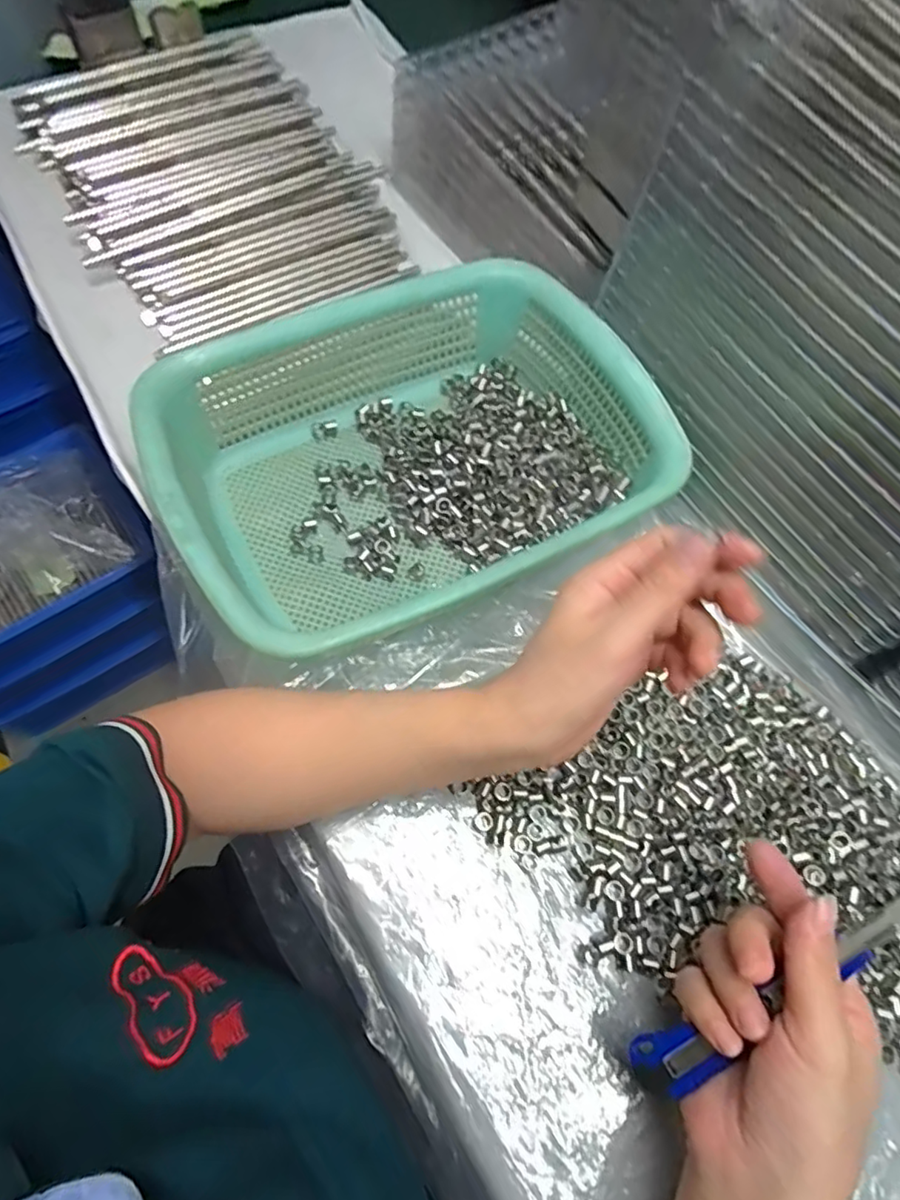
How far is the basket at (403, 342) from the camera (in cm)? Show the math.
Endpoints: (165, 532), (644, 366)
Actual size ≈ 32.6 cm
Size in pixels = sqrt((644 - 165)^2 + (532 - 366)^2) = 507 px
Focal length ≈ 590 px
Distance = focal length * actual size / size in pixels = 590 * 32.6 / 507 = 37.9 cm
